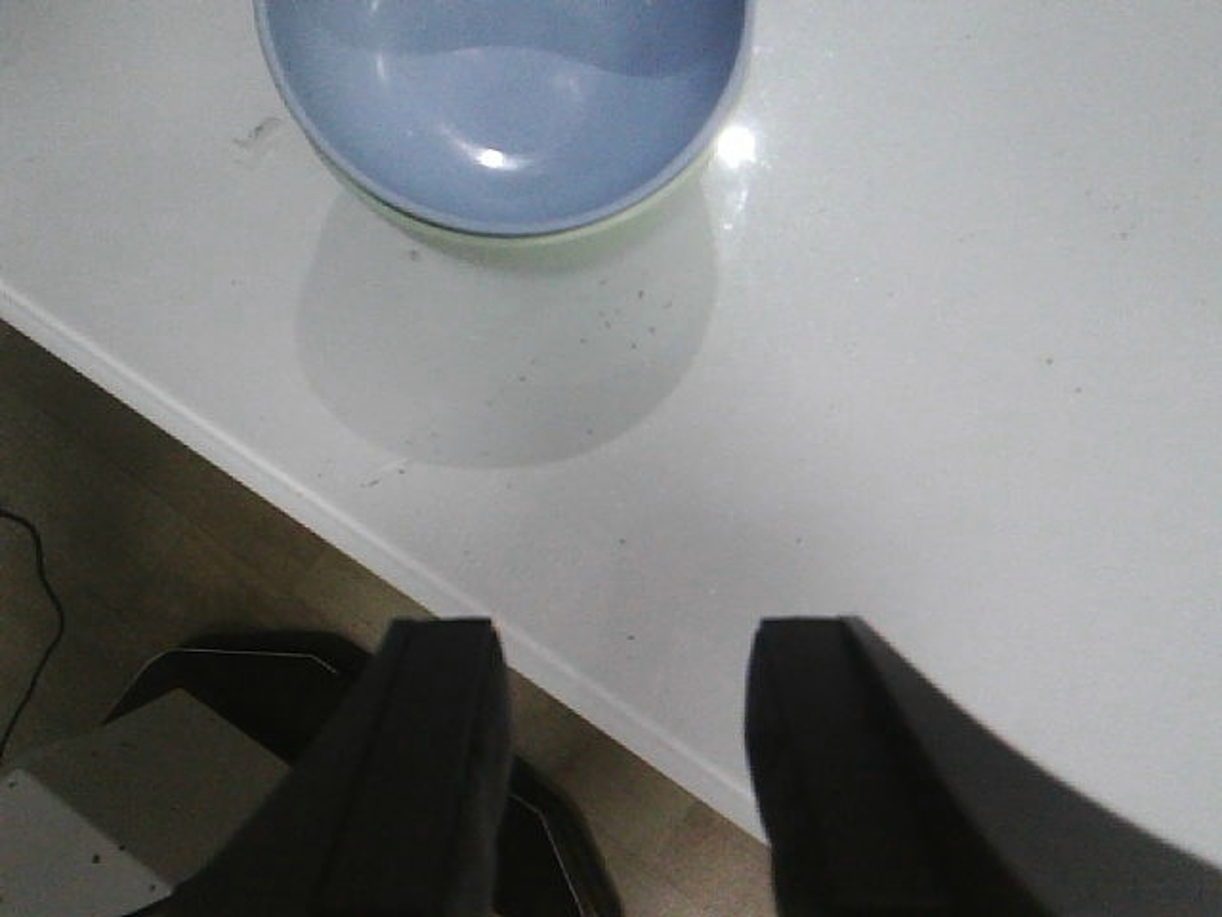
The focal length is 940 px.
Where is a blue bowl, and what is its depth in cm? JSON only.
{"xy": [485, 115], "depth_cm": 33.5}
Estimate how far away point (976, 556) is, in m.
0.286
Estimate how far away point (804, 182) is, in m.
0.322
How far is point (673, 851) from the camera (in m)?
0.980
